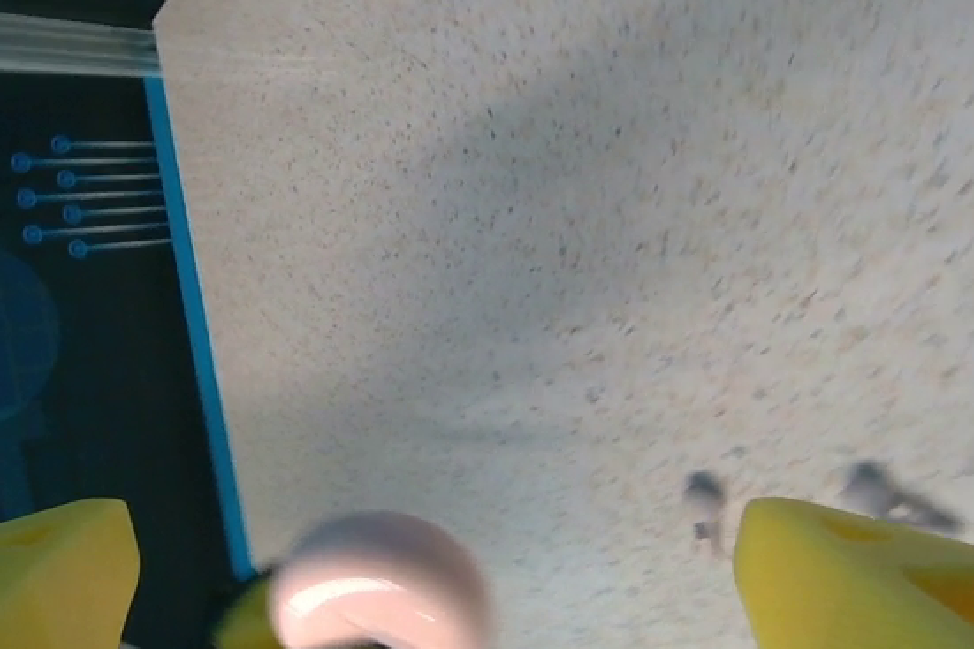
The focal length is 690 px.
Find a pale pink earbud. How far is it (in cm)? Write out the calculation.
Location: (379, 577)
Edge pixels: (279, 566), (489, 622)
Span in pixels = sqrt((489 - 279)**2 + (622 - 566)**2) = 217 px
Real span ~ 4.8 cm
Distance from the camera = focal length * real span / span in pixels = 690 * 4.8 / 217 = 15.3 cm
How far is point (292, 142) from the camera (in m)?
0.523
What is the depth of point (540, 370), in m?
0.358
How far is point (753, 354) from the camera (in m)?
0.270
